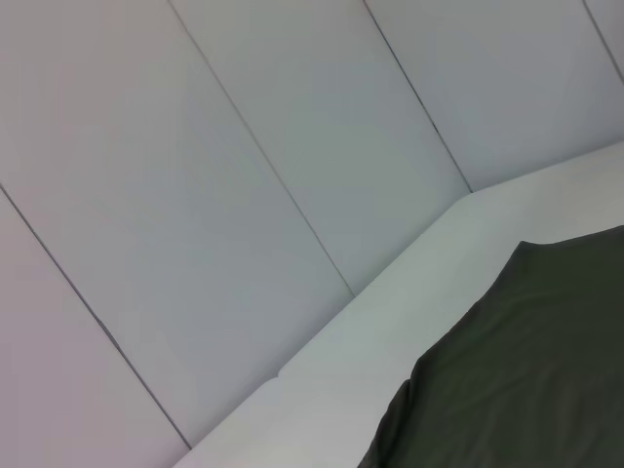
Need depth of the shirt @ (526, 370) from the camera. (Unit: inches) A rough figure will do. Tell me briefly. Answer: 21 inches or so.
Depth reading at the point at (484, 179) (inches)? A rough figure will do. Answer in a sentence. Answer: The depth is 48 inches.
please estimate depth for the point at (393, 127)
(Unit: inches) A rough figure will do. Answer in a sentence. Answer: The camera is 46 inches from the point at (393, 127).
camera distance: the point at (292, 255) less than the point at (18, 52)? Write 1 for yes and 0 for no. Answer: 0
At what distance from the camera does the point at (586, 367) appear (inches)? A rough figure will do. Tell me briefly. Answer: Roughly 19 inches from the viewpoint.
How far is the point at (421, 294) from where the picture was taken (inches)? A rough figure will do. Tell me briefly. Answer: About 34 inches from the camera.
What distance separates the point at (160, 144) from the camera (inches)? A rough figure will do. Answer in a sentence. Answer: I'd estimate 36 inches.
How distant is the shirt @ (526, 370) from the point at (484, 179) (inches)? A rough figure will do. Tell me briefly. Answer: Roughly 29 inches.
